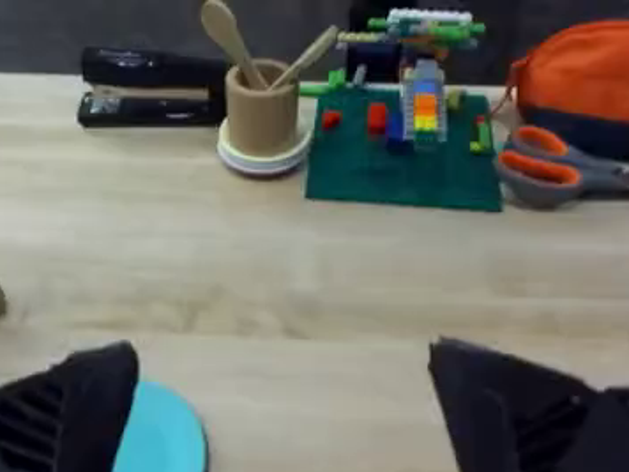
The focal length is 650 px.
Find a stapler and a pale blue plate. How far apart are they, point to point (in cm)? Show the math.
Stapler: pixel (156, 89), depth ~ 57.1 cm
Pale blue plate: pixel (159, 458), depth ~ 38.5 cm
Offset in the image plane ~ 28.6 cm
Depth offset = 57.1 - 38.5 = 18.6 cm
Straight-line distance = sqrt(offset in the image plane**2 + depth offset**2) = sqrt(28.6**2 + 18.6**2) = 34.1 cm
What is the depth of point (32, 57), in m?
1.897
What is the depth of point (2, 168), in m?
0.559
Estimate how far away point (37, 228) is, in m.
0.513
